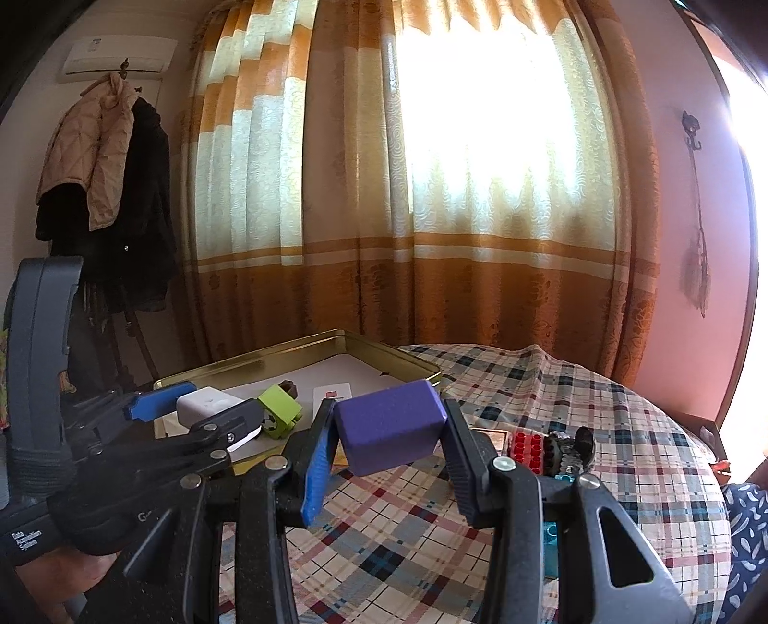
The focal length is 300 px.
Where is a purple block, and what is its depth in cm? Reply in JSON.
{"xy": [390, 427], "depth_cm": 9.6}
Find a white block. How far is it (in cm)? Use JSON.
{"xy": [201, 403], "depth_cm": 15.0}
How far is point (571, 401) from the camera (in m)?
0.31
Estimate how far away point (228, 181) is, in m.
1.04
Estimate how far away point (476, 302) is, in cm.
69.6
